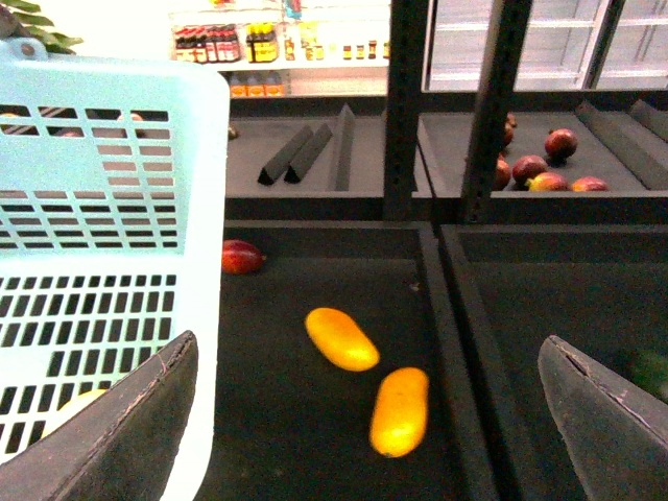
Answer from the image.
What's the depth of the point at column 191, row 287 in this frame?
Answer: 20.9 cm
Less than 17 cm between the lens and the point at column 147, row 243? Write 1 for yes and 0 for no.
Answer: 0
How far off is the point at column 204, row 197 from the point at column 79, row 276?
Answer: 23.8 cm
